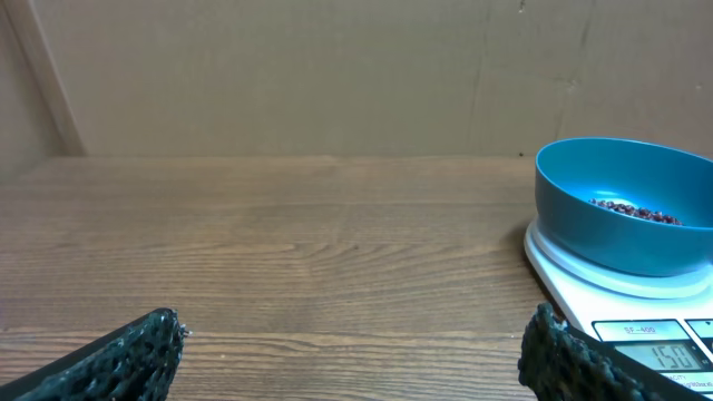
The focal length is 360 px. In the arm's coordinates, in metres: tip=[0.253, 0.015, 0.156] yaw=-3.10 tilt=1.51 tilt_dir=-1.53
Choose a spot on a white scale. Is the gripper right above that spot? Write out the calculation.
White scale: at (644, 313)
Going straight down, the gripper lands: below the image
Offset right in the image ≈ 0.230 m
Offset up in the image ≈ 0.140 m
Image right, in the arm's axes = (cos(yaw), sin(yaw)) = (cos(-3.10), sin(-3.10)) = (-0.999, -0.042)
Image up, in the arm's axes = (-sin(yaw), cos(yaw)) = (0.042, -0.999)
Move = offset right · image right + offset up · image up = 0.230 · (-0.999, -0.042) + 0.140 · (0.042, -0.999) = (-0.224, -0.150) m
Goal = tip + move = (0.253, 0.015) + (-0.224, -0.150) = (0.029, -0.135) m
Distance to move = √((-0.224)² + (-0.150)²) = 0.270 m
Lined up (within 0.02 m)? 0.270 ≥ 0.02, so no
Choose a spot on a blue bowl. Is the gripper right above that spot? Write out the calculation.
Blue bowl: at (654, 177)
Going straight down, the gripper lands: below the image
Offset right in the image ≈ 0.306 m
Offset up in the image ≈ 0.269 m
Image right, in the arm's axes = (cos(yaw), sin(yaw)) = (cos(-3.10), sin(-3.10)) = (-0.999, -0.042)
Image up, in the arm's axes = (-sin(yaw), cos(yaw)) = (0.042, -0.999)
Move = offset right · image right + offset up · image up = 0.306 · (-0.999, -0.042) + 0.269 · (0.042, -0.999) = (-0.294, -0.282) m
Goal = tip + move = (0.253, 0.015) + (-0.294, -0.282) = (-0.041, -0.267) m
Distance to move = √((-0.294)² + (-0.282)²) = 0.407 m
Lined up (within 0.02 m)? 0.407 ≥ 0.02, so no
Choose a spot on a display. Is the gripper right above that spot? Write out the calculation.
Display: at (670, 357)
Going straight down, the gripper lands: below the image
Offset right in the image ≈ 0.226 m
Offset up in the image ≈ 0.104 m
Image right, in the arm's axes = (cos(yaw), sin(yaw)) = (cos(-3.10), sin(-3.10)) = (-0.999, -0.042)
Image up, in the arm's axes = (-sin(yaw), cos(yaw)) = (0.042, -0.999)
Move = offset right · image right + offset up · image up = 0.226 · (-0.999, -0.042) + 0.104 · (0.042, -0.999) = (-0.221, -0.113) m
Goal = tip + move = (0.253, 0.015) + (-0.221, -0.113) = (0.032, -0.098) m
Distance to move = √((-0.221)² + (-0.113)²) = 0.248 m
Lined up (within 0.02 m)? 0.248 ≥ 0.02, so no
